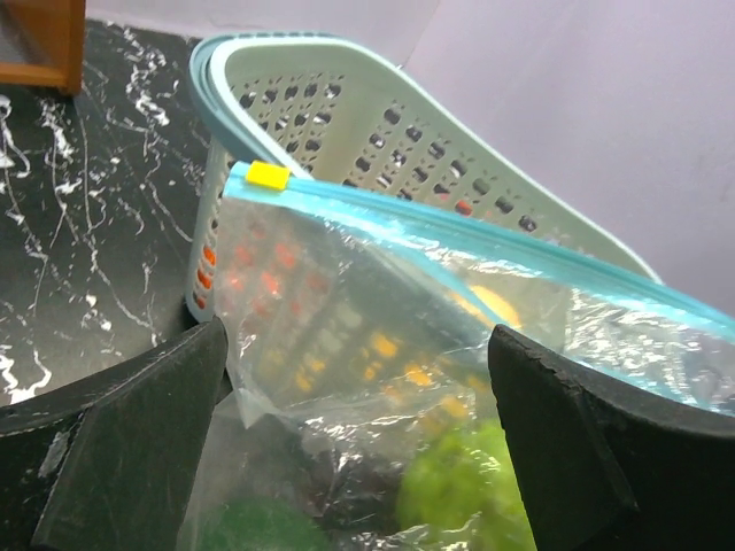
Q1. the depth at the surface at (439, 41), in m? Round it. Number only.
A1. 0.87

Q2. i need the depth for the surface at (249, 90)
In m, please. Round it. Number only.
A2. 0.26

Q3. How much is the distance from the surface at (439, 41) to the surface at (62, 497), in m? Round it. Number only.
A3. 0.96

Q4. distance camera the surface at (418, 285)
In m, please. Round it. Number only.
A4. 0.15

